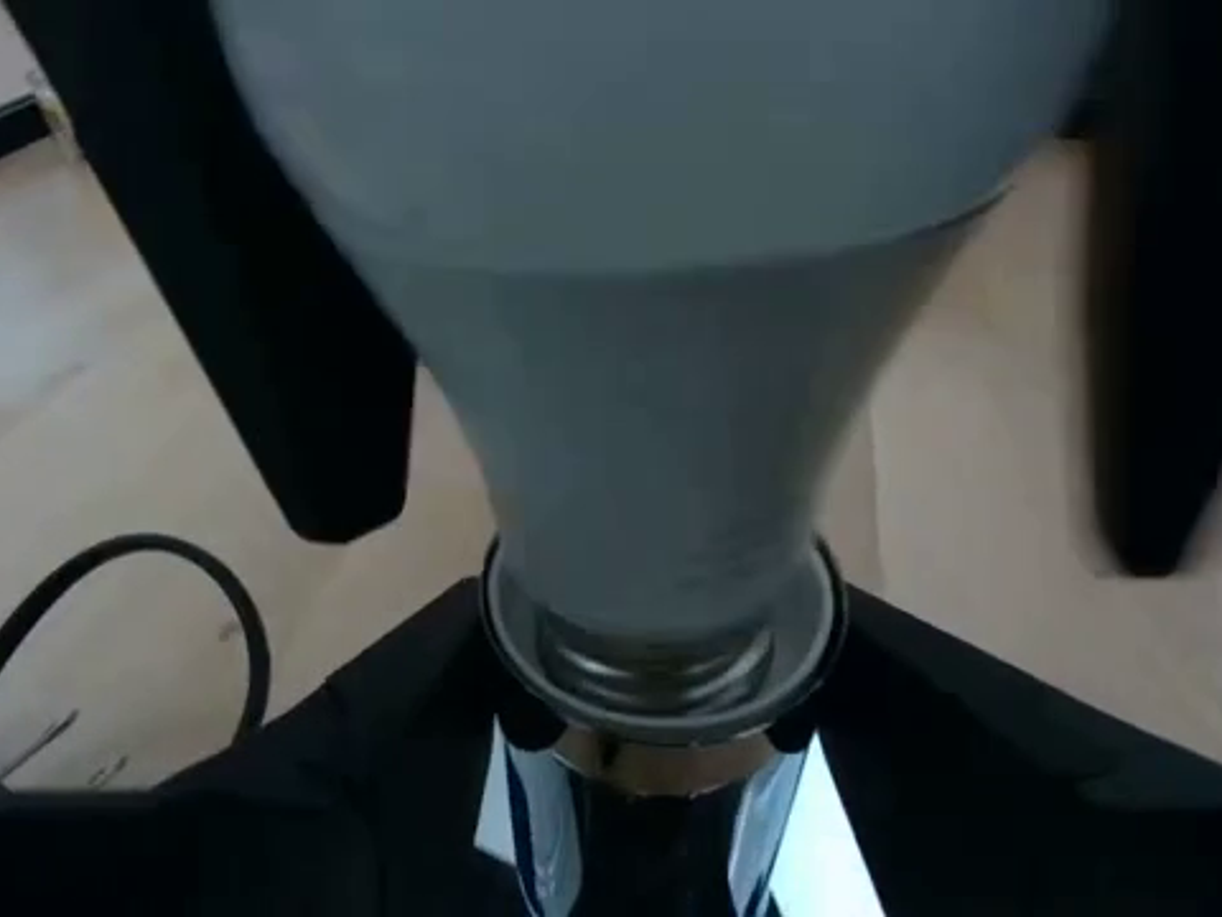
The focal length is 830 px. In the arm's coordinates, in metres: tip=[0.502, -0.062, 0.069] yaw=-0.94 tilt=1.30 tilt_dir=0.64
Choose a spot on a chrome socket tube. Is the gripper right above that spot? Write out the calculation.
Chrome socket tube: pixel (663, 816)
Going straight down, the gripper lands at: (632, 868)
Offset right in the picture ≈ 0.000 m
Offset up in the picture ≈ -0.029 m, after correcting for the viewing angle (in raw pixels, the point is above the landing spot)
Picture right, in the arm's axes = (cos(yaw), sin(yaw)) = (cos(-0.94), sin(-0.94)) = (0.590, -0.808)
Picture up, in the arm's axes = (-sin(yaw), cos(yaw)) = (0.808, 0.590)
Move = offset right × picture right + offset up × picture up = 0.000 × (0.590, -0.808) + (-0.029) × (0.808, 0.590) = (-0.023, -0.017) m
New position = tip + move = (0.502, -0.062) + (-0.023, -0.017) = (0.479, -0.079) m
Distance to move = √((-0.023)² + (-0.017)²) = 0.029 m
Lined up (within 0.02 m)? 0.029 ≥ 0.02, so no
